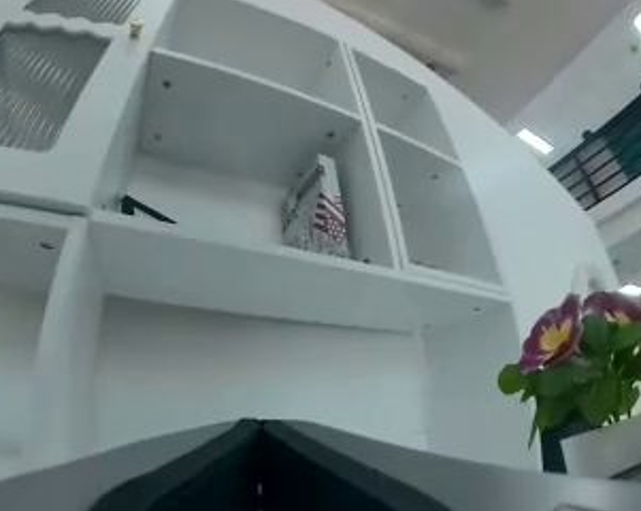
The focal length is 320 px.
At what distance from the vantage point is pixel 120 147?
0.365 m

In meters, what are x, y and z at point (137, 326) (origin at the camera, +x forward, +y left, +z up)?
(0.489, 0.314, -0.125)

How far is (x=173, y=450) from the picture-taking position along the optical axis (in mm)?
75

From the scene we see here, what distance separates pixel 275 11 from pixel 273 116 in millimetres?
329

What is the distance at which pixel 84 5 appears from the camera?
382 millimetres

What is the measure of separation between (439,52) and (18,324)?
5.865m

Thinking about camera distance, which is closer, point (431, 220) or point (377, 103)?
point (431, 220)

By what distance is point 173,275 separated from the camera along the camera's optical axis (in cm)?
39.5

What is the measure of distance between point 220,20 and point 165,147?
0.348 m

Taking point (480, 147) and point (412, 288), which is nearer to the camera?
point (412, 288)

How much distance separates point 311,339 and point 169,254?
38.3 centimetres

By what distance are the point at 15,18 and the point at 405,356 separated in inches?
39.08

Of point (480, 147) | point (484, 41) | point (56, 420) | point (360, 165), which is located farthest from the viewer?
point (484, 41)

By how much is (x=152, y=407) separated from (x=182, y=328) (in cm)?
14.8

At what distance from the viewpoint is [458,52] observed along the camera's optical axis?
4609 mm

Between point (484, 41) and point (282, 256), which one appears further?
point (484, 41)

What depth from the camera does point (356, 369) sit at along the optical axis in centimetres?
66.6

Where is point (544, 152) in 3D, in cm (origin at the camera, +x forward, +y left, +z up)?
(454.8, -346.6, 156.4)

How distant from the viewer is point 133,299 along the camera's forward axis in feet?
1.644

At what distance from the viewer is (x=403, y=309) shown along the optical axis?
584 mm

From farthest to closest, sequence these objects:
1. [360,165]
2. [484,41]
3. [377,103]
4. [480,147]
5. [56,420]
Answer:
[484,41] > [480,147] > [377,103] > [360,165] > [56,420]

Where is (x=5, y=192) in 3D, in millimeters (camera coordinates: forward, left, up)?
(212, 292, 65)

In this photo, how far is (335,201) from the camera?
1.820ft
